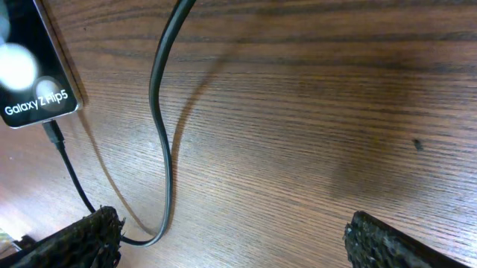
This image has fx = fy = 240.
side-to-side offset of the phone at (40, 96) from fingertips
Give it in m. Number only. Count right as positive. -0.156
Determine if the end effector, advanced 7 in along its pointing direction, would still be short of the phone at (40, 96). No
